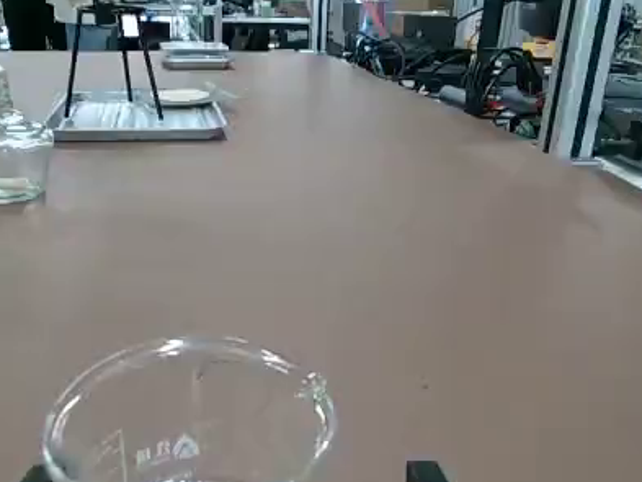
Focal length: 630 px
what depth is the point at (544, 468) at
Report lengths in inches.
9.0 in

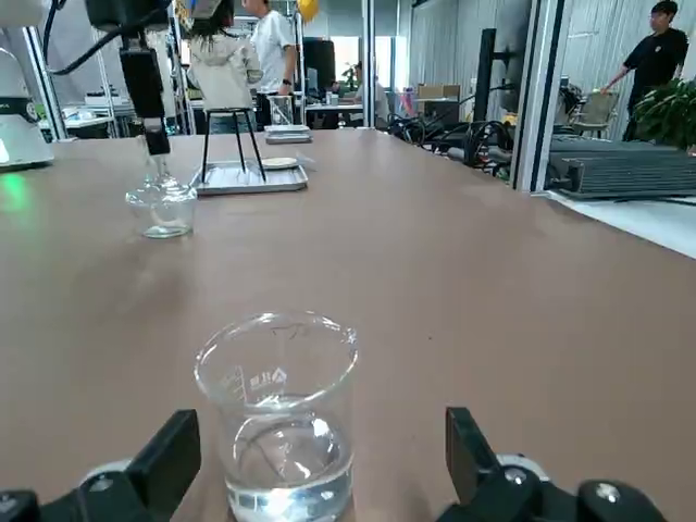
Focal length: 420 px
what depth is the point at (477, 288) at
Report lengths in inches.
14.2 in

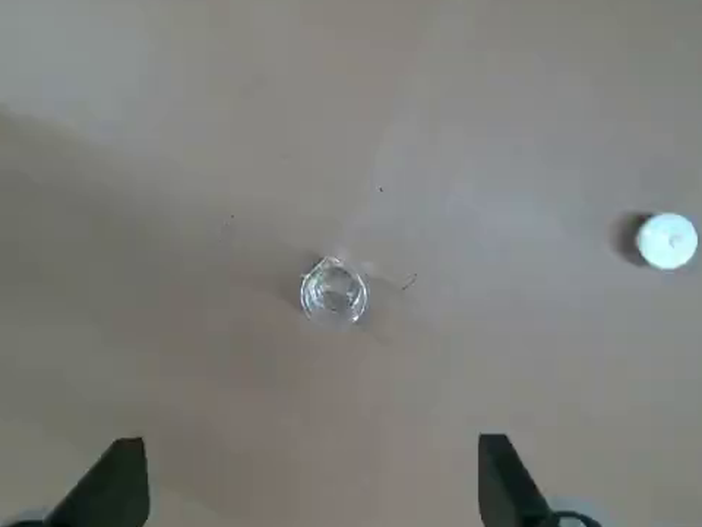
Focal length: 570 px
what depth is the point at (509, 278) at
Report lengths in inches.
22.4 in

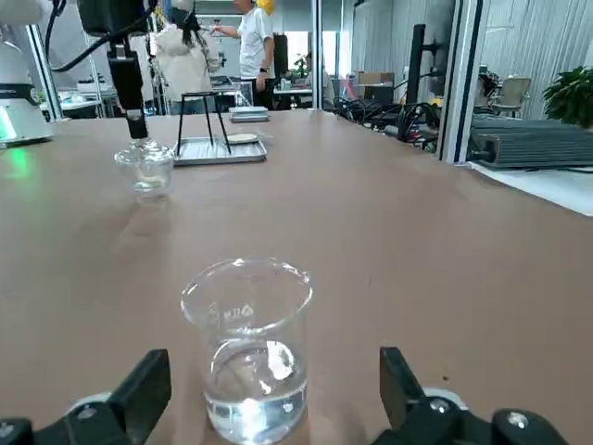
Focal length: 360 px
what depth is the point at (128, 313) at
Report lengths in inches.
10.4 in

